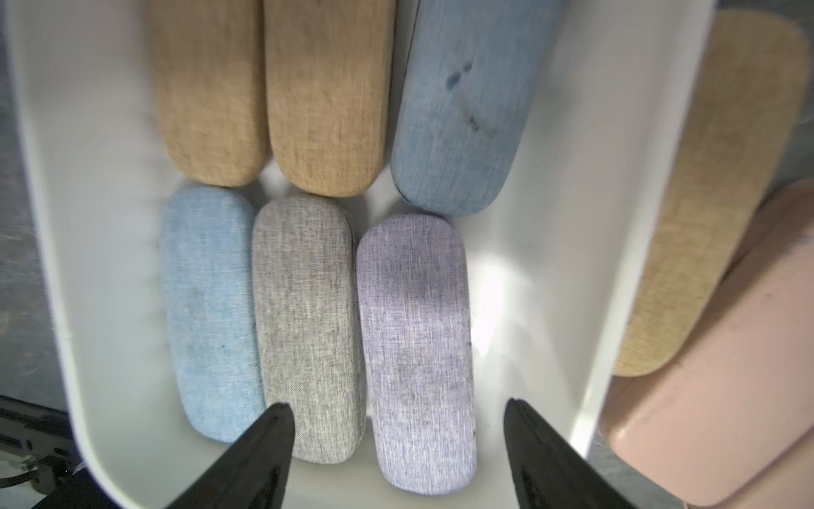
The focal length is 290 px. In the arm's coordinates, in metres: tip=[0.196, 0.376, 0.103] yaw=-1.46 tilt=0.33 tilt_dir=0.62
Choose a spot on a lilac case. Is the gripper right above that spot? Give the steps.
Lilac case: at (416, 344)
Where the gripper would land: (419, 337)
Gap right in the image: about -0.001 m
Gap up in the image: about -0.004 m
Image right, in the arm's axes = (cos(yaw), sin(yaw)) = (cos(-1.46), sin(-1.46)) = (0.111, -0.994)
Image up, in the arm's axes = (-sin(yaw), cos(yaw)) = (0.994, 0.111)
Move = gap right * image right + gap up * image up = -0.001 * (0.111, -0.994) + (-0.004) * (0.994, 0.111) = (-0.004, 0.001) m
Goal = tip + move = (0.196, 0.376) + (-0.004, 0.001) = (0.192, 0.377) m
Distance to move = sqrt((-0.004)^2 + 0.001^2) = 0.004 m
Lined up (within 0.02 m)? 0.004 < 0.02, so yes
